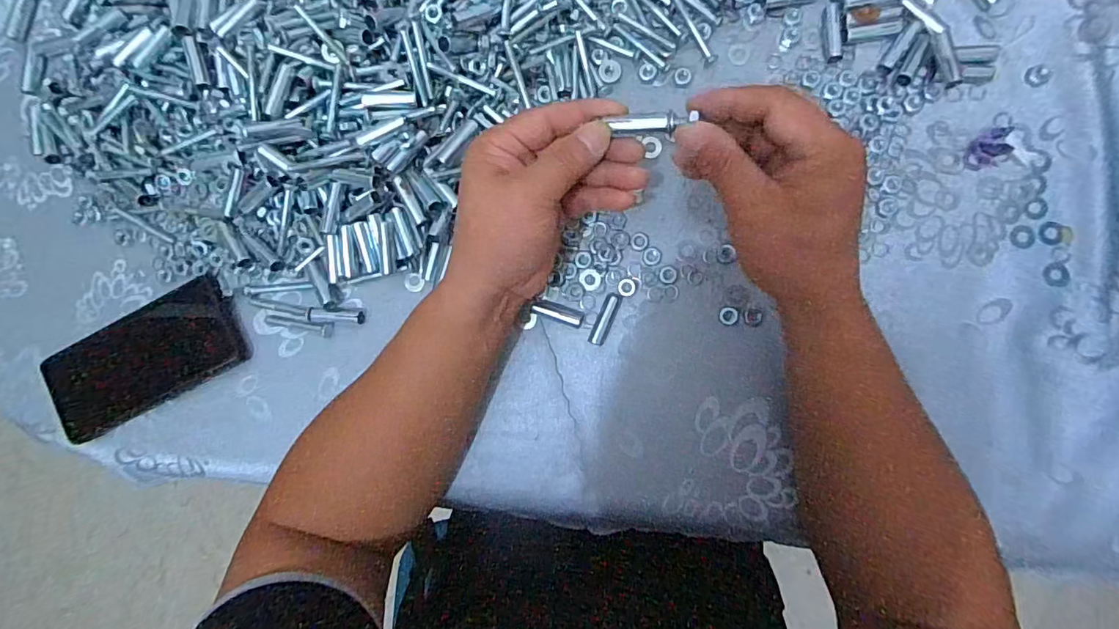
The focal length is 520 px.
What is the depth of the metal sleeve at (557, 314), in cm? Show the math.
Edge pixels: (532, 304), (584, 321)
True span parallel to the image plane ≈ 4.1 cm
Span in pixels = √((584 − 532)² + (321 − 304)²) = 55 px
Distance from the camera = focal length × true span / span in pixels = 520 × 4.1 / 55 = 38.8 cm
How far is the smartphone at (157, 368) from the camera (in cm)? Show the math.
Edge pixels: (53, 405), (235, 309)
True span parallel to the image plane ≈ 16.5 cm
Span in pixels = √((235 − 53)² + (405 − 309)²) = 206 px
Distance from the camera = focal length × true span / span in pixels = 520 × 16.5 / 206 = 41.7 cm
